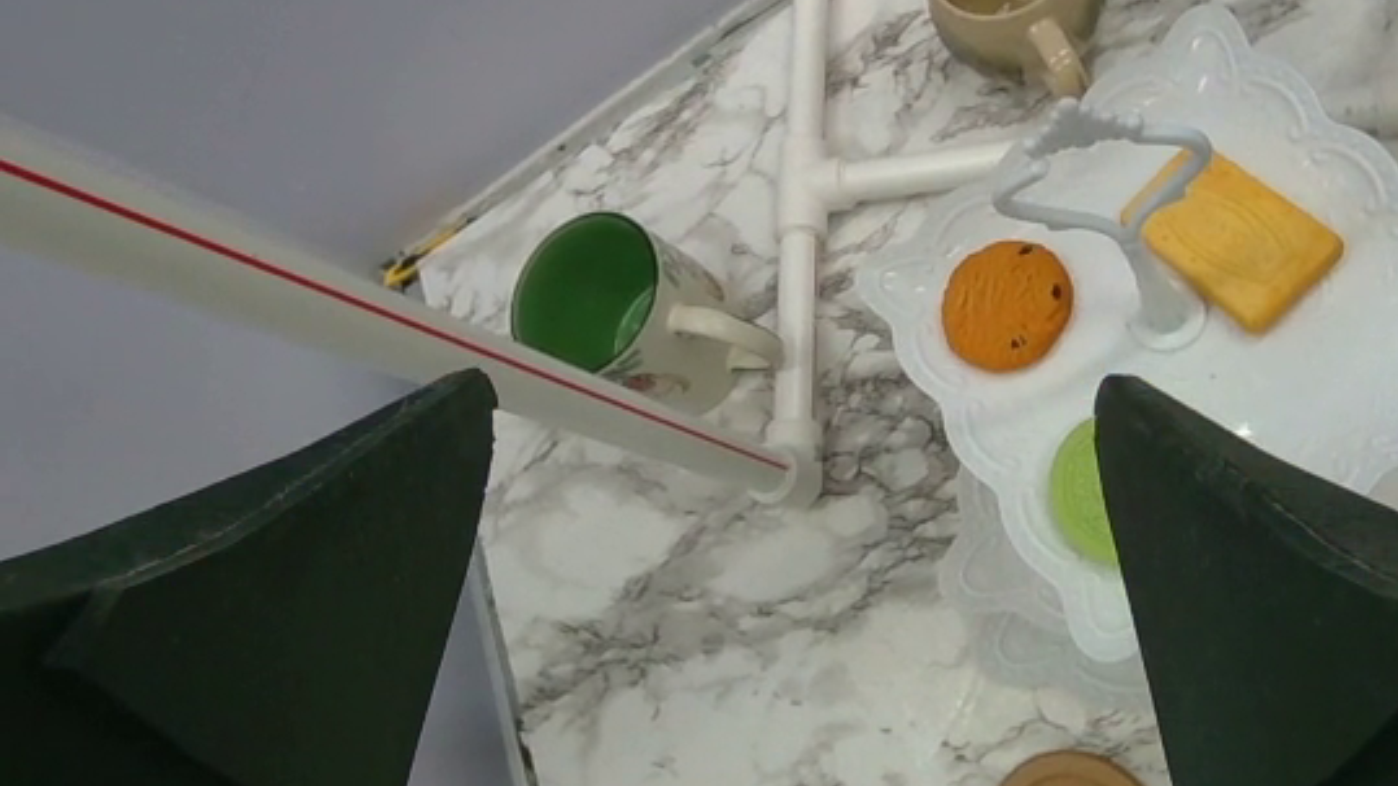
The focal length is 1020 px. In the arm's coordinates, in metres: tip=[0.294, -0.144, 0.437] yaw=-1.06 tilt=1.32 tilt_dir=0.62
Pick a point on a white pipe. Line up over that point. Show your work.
White pipe: at (71, 208)
Spot straight below the gripper: (1035, 551)
Gap right in the picture ≈ -0.172 m
Gap up in the picture ≈ 0.059 m
Picture right, in the arm's axes = (cos(yaw), sin(yaw)) = (cos(-1.06), sin(-1.06)) = (0.489, -0.872)
Picture up, in the arm's axes = (-sin(yaw), cos(yaw)) = (0.872, 0.489)
Move = gap right × picture right + gap up × picture up = -0.172 × (0.489, -0.872) + 0.059 × (0.872, 0.489) = (-0.033, 0.179) m
Target = tip + move = (0.294, -0.144) + (-0.033, 0.179) = (0.261, 0.035) m
Length of the move = √((-0.033)² + 0.179²) = 0.182 m
Lined up to begin with (within 0.02 m)? 0.182 ≥ 0.02, so no
